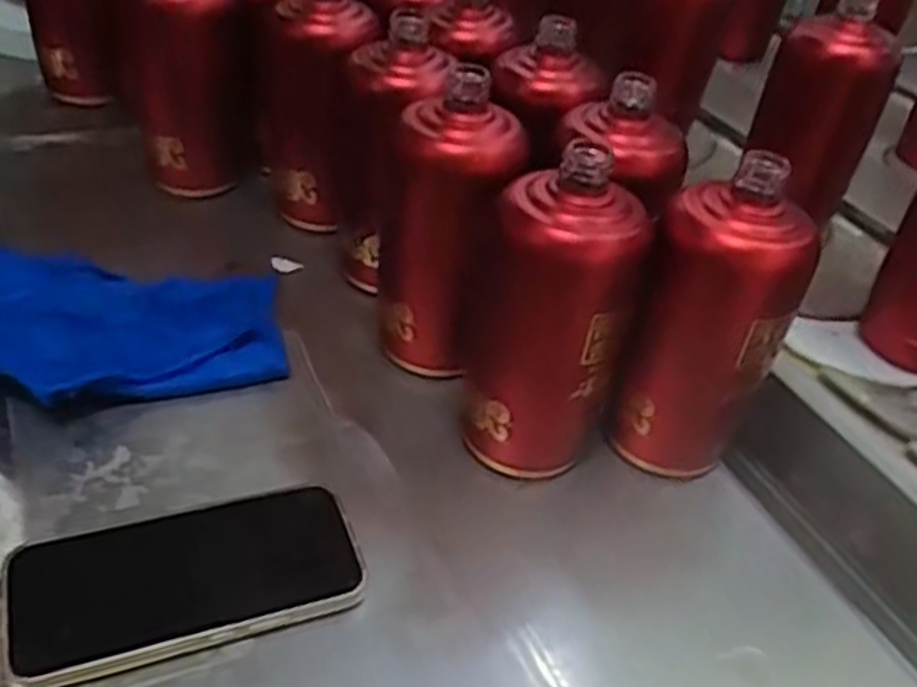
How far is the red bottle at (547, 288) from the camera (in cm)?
44.5
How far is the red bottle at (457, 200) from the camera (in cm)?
50.8
